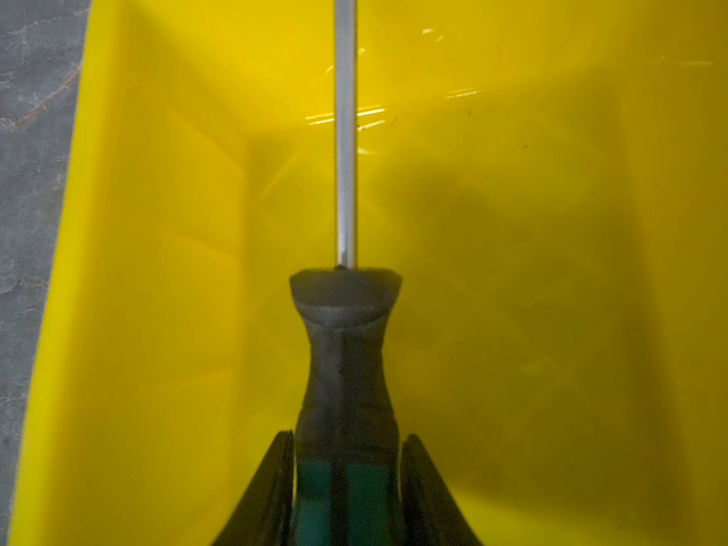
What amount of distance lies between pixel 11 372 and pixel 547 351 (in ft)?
0.929

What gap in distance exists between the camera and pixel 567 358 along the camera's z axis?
10.9 centimetres

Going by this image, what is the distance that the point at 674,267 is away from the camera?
0.302 ft

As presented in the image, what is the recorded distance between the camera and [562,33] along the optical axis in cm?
10.3

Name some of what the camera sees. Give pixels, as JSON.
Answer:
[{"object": "screwdriver", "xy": [343, 349]}]

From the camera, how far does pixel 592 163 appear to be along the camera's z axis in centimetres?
11.4

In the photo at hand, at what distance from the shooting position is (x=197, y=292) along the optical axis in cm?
11.1

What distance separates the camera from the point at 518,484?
0.107 m

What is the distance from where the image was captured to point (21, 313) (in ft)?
0.585

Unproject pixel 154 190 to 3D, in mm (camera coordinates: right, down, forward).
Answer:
(-68, -25, 95)

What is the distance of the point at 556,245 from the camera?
115mm

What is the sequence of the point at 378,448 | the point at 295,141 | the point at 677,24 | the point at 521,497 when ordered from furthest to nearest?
the point at 295,141 > the point at 521,497 > the point at 677,24 > the point at 378,448

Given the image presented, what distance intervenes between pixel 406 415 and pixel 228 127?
13.2 centimetres

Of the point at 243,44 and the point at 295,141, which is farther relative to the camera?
the point at 295,141

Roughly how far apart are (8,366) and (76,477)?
6.96 inches

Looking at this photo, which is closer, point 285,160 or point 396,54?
point 396,54

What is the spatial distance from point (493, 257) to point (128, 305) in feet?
0.403

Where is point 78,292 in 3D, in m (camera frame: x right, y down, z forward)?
(-0.072, 0.005, 0.074)
